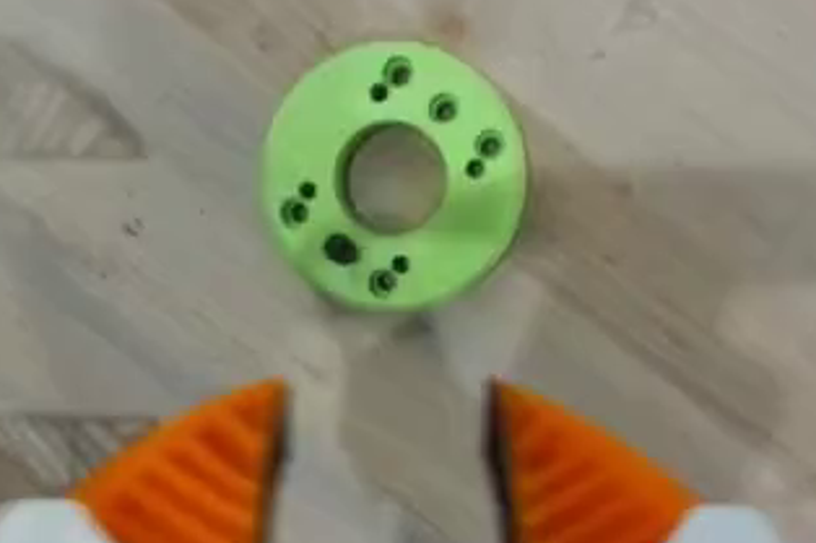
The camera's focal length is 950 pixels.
> The disc — how wide is it in reality? In inches, please. Round it.
3
> Camera-to-disc range? In inches, please. Round it.
13
